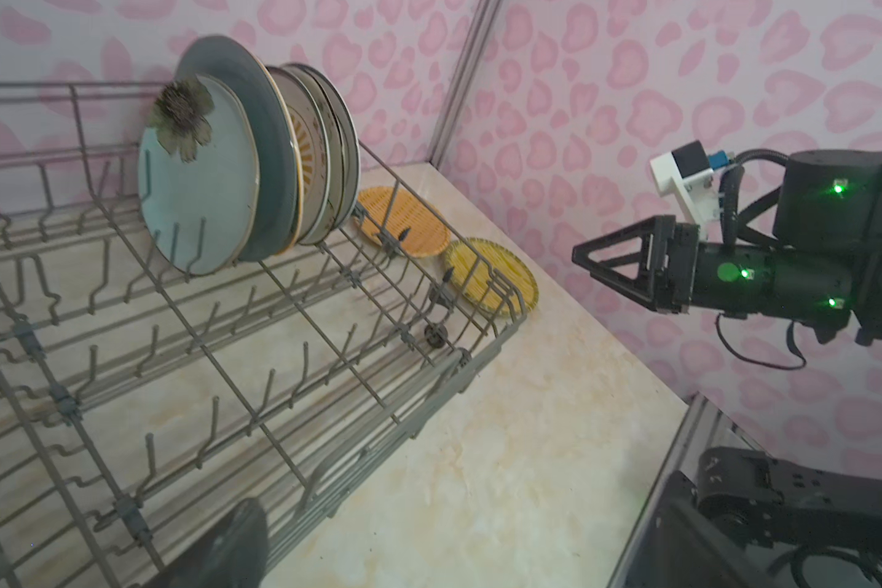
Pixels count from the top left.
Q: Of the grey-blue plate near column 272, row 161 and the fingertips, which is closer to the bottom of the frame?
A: The fingertips
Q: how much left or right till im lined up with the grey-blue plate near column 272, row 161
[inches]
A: Left 7.0 in
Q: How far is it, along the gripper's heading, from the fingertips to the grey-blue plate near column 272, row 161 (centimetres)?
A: 35.9 cm
